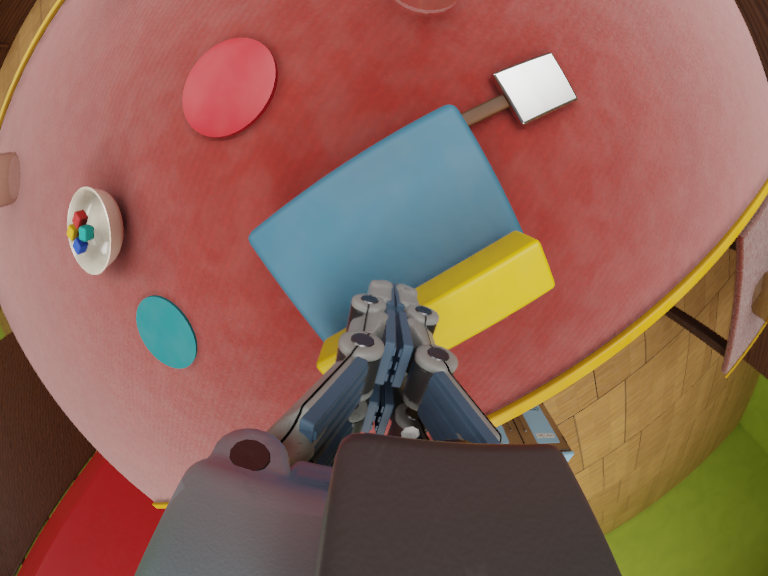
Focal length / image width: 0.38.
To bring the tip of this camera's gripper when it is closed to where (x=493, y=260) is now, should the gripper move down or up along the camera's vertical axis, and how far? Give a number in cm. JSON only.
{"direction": "up", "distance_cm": 4.3}

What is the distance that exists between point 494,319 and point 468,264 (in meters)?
0.043

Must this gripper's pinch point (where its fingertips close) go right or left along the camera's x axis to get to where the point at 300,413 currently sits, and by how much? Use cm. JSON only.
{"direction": "left", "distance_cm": 1.9}

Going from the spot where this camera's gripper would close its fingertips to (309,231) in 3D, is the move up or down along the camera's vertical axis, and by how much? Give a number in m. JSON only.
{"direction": "up", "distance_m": 0.069}

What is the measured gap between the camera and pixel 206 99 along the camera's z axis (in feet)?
0.769

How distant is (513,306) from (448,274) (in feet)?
0.170

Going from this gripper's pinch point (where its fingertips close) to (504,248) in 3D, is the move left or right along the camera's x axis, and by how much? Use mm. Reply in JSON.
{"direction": "right", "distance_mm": 83}

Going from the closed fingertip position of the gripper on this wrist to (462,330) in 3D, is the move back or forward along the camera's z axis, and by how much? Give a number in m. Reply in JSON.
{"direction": "forward", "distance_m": 0.046}

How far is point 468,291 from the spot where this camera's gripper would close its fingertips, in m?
0.069

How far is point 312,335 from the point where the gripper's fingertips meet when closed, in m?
0.217

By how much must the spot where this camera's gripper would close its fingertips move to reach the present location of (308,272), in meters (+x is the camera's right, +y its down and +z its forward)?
(-0.061, -0.037, 0.084)

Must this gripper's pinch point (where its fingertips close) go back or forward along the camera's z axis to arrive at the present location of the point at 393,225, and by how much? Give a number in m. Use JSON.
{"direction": "forward", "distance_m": 0.071}

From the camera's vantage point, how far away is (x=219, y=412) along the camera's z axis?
400 millimetres

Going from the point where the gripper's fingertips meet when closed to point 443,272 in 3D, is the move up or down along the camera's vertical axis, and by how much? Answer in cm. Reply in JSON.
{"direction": "up", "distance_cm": 3.6}

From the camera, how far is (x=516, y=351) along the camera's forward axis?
0.353 meters

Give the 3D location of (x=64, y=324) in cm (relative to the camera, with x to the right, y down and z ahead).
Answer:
(-67.2, 7.7, 35.3)

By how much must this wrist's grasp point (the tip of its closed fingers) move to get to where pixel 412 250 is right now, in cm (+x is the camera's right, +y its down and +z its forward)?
(2.2, -5.4, 7.8)

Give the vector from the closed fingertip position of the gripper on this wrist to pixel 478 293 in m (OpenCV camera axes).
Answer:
(0.061, -0.021, 0.037)

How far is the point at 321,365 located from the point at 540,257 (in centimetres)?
16.9

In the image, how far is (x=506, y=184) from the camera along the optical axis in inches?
11.04
